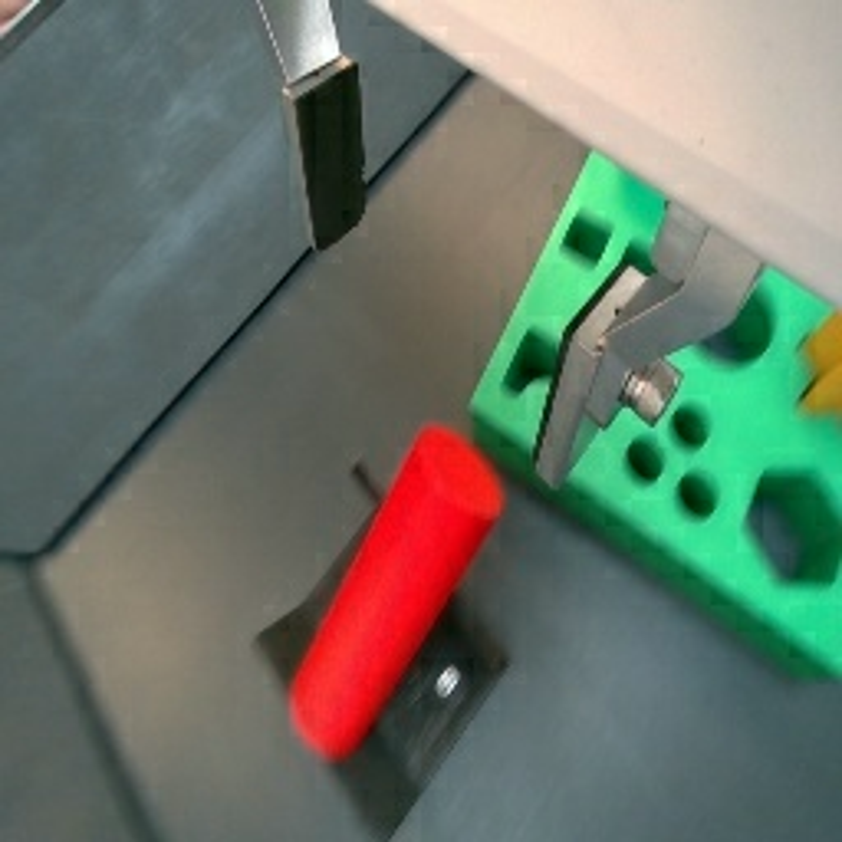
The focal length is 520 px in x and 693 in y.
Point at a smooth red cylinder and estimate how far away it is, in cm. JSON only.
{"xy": [445, 498], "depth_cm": 23.2}
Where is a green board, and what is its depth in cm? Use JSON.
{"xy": [735, 495], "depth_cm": 29.1}
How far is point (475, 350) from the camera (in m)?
0.394
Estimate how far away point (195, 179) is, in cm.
39.6
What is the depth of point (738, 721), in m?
0.303
